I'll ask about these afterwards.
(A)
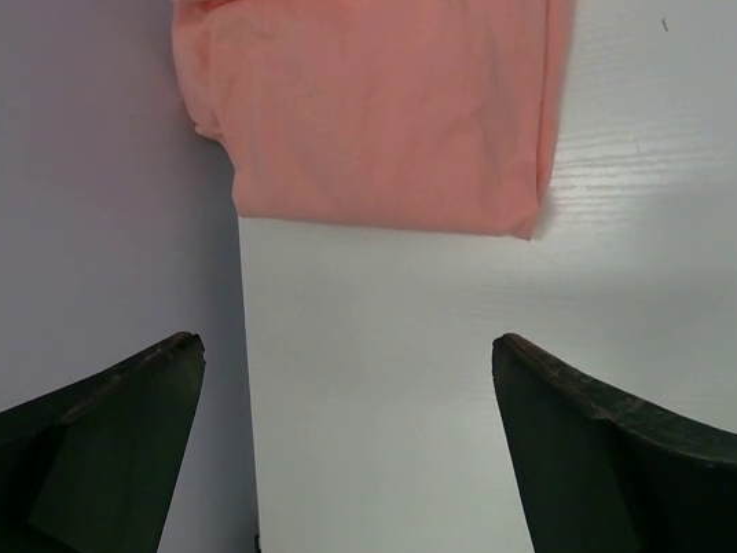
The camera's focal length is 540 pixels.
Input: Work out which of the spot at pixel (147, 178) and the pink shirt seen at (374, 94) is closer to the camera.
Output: the pink shirt seen at (374, 94)
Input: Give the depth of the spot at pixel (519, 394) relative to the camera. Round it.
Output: 12 cm
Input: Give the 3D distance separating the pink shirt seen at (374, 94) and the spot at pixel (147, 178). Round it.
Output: 18 cm
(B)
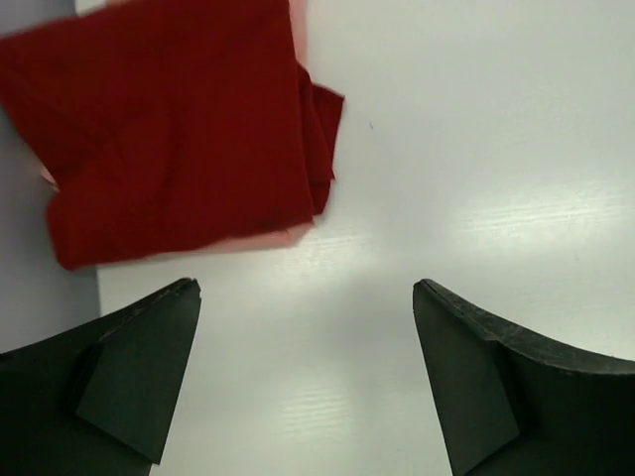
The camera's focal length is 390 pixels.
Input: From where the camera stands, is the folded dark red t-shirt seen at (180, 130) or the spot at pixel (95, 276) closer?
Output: the folded dark red t-shirt seen at (180, 130)
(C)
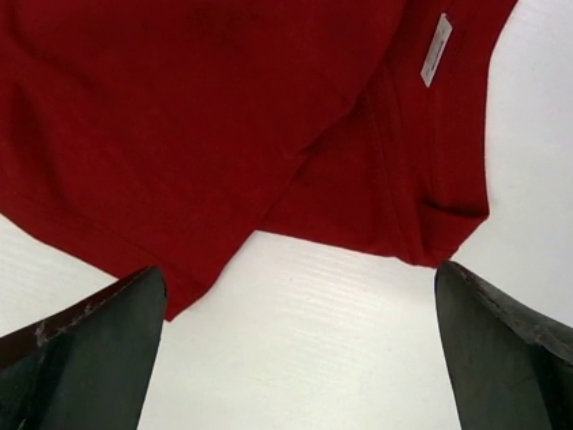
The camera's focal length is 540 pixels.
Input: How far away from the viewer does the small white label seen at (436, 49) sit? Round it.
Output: 22 cm
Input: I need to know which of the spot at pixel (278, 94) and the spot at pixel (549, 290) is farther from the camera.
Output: the spot at pixel (549, 290)
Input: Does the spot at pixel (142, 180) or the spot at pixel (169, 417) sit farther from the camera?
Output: the spot at pixel (169, 417)
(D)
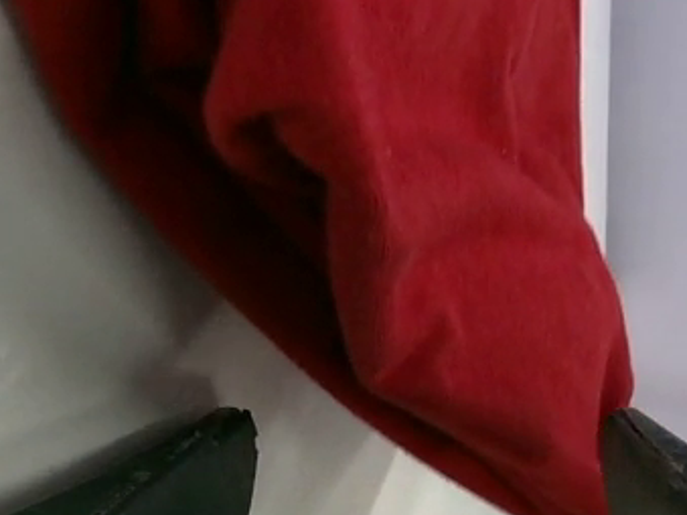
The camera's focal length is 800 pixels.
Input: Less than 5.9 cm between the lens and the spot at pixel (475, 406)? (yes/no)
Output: no
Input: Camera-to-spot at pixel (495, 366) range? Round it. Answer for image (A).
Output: 15 cm
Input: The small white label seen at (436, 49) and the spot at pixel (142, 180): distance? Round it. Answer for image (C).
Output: 15 cm
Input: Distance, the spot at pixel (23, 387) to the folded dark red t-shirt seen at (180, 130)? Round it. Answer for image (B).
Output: 28 cm
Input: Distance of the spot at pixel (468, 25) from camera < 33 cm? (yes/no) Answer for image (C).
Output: yes
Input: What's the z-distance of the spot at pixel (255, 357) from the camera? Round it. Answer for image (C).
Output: 32 cm
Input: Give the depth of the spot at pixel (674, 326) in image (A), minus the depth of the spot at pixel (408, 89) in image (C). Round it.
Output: 4 cm
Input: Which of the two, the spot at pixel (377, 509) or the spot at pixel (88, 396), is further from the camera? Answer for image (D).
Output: the spot at pixel (377, 509)
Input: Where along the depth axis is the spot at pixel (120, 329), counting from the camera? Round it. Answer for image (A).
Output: 36 cm
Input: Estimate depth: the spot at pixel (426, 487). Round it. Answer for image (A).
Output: 36 cm
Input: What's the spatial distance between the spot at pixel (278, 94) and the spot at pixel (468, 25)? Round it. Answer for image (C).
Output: 9 cm
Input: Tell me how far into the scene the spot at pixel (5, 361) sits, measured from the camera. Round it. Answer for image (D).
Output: 11 cm
